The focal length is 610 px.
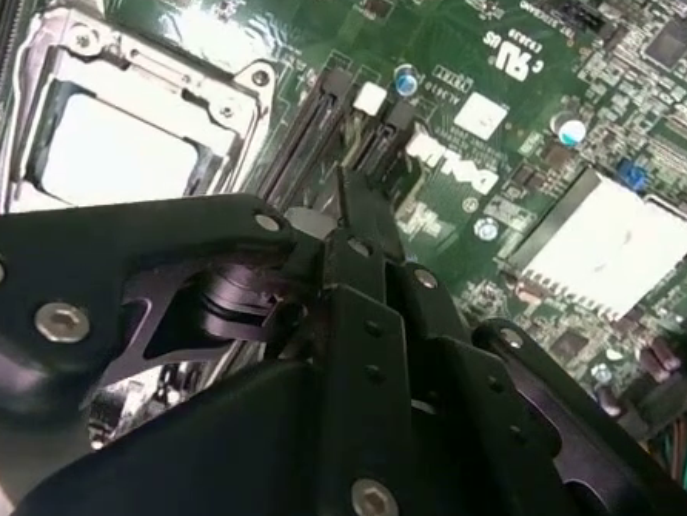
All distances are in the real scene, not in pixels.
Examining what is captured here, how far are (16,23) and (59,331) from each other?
0.470 feet

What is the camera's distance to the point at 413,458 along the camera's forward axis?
7.3 cm

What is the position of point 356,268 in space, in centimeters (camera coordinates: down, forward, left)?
(0.2, 12.1, -0.2)

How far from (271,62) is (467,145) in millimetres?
68

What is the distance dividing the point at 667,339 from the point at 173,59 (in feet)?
0.696

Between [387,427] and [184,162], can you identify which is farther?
[184,162]

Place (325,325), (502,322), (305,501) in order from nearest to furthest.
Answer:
(305,501) → (325,325) → (502,322)

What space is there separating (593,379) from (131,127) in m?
0.206

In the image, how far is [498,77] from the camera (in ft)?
0.614

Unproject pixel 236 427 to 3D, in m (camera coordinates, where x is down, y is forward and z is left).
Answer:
(0.020, 0.074, 0.013)

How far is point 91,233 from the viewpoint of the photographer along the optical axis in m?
0.086

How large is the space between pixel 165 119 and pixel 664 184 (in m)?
0.166

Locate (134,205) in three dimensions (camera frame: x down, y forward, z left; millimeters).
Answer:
(-9, 97, 34)

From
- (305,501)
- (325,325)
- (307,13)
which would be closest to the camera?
(305,501)

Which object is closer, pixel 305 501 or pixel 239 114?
pixel 305 501

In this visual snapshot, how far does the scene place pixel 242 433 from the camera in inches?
2.87

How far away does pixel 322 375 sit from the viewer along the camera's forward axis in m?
0.081

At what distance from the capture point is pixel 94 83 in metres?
0.179

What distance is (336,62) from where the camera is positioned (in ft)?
0.600

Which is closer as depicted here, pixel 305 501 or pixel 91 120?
pixel 305 501

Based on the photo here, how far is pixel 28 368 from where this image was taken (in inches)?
2.51

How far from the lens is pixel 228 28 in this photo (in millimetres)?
176

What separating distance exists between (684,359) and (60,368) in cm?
24.3
